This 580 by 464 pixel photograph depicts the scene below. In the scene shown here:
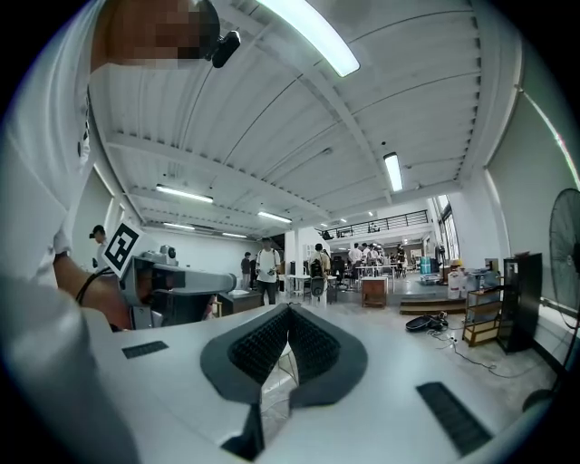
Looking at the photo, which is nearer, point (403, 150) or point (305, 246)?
point (403, 150)

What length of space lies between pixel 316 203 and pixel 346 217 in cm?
112.4

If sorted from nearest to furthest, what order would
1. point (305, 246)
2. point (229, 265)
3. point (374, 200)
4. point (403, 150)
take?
point (403, 150) → point (374, 200) → point (229, 265) → point (305, 246)

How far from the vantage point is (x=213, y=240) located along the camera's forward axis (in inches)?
200.61

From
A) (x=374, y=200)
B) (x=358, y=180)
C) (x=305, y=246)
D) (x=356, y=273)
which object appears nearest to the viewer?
(x=358, y=180)

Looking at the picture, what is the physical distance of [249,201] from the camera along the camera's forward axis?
358.0 cm

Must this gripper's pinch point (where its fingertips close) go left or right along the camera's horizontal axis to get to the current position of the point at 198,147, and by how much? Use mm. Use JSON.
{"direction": "left", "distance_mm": 1402}

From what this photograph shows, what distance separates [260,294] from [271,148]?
2.292 meters

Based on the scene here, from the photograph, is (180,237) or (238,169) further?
(180,237)

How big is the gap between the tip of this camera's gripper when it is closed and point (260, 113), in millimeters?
1940

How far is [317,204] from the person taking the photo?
383.4 centimetres

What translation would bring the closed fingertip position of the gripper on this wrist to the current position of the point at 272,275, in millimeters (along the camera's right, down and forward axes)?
(-367, 779, 2692)

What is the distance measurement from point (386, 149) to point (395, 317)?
3185 millimetres

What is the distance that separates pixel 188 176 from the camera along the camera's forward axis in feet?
7.316

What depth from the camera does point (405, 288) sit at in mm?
3195

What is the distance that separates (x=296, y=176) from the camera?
8.423 ft

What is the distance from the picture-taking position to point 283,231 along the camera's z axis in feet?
19.702

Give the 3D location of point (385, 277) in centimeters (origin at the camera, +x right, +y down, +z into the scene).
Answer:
(254.3, 109.8, 311.6)

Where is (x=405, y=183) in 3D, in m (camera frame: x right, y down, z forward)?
(2.699, -1.242, 2.503)

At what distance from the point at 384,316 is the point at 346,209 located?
3.117m

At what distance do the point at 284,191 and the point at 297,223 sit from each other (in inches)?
94.75

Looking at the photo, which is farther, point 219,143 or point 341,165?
point 341,165

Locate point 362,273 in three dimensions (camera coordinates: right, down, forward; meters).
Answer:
(2.266, 1.156, 3.928)

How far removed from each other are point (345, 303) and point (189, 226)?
6.045 meters

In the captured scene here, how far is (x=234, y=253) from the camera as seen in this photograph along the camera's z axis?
5490mm

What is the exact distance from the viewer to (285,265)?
19.151 ft

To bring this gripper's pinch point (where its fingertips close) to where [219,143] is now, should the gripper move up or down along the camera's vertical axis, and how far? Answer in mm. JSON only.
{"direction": "up", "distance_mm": 1425}
